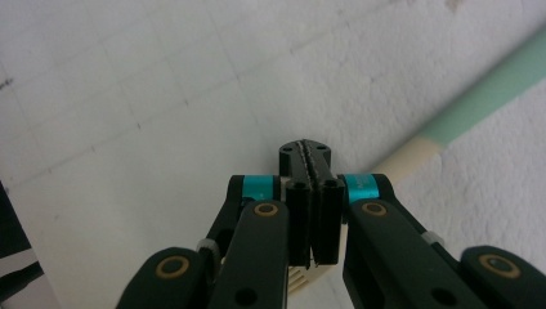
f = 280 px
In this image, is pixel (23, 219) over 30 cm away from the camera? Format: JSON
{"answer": false}
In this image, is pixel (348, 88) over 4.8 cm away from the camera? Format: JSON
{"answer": true}
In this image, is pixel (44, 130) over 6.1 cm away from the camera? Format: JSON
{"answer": true}
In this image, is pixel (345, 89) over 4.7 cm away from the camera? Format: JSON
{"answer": true}
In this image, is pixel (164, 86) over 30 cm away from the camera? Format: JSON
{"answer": false}
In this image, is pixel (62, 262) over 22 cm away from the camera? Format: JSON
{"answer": false}
